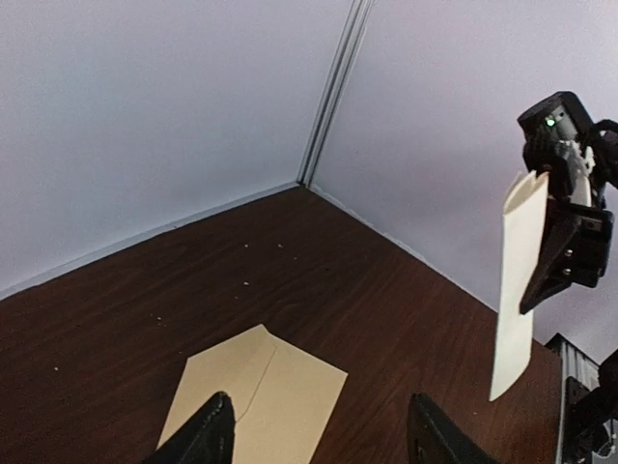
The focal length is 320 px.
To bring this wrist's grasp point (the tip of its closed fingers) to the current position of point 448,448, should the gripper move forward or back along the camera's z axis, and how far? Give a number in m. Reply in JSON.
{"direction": "back", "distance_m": 0.032}

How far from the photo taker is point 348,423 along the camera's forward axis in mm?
322

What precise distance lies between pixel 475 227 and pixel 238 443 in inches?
22.33

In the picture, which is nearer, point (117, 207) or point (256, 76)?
point (117, 207)

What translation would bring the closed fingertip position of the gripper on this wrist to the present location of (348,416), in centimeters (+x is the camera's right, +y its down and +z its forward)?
(3.3, 14.3, 23.7)

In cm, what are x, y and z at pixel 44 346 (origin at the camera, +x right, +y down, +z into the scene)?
(-30.8, 11.8, 26.5)

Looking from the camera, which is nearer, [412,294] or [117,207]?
[117,207]

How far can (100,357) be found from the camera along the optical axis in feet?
0.943

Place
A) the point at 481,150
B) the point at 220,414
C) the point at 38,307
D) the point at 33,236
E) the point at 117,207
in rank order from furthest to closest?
the point at 481,150 > the point at 117,207 > the point at 33,236 > the point at 38,307 > the point at 220,414

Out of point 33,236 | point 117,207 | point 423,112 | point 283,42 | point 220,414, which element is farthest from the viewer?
point 423,112

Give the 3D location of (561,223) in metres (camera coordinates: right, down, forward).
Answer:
(0.188, -0.014, 0.203)

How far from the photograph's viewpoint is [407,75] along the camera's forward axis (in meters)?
0.585

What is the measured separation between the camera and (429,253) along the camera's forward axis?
0.684m

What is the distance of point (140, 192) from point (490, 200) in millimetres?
620

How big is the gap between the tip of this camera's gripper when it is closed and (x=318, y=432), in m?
0.259

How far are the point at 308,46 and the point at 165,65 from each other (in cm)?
30.3

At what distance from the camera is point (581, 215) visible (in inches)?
7.93

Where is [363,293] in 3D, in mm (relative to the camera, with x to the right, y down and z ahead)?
(73, 82, 509)

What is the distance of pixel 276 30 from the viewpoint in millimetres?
473

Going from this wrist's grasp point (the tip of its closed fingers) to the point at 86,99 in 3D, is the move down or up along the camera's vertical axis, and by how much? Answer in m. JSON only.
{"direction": "up", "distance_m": 0.224}

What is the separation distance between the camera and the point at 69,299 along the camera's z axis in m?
0.324

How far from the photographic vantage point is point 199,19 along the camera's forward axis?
356 mm

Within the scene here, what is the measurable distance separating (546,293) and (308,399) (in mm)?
264

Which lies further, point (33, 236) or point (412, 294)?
point (412, 294)

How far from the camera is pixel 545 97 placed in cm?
44.7

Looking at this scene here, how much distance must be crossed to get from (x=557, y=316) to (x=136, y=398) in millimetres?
756

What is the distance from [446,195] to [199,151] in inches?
18.76
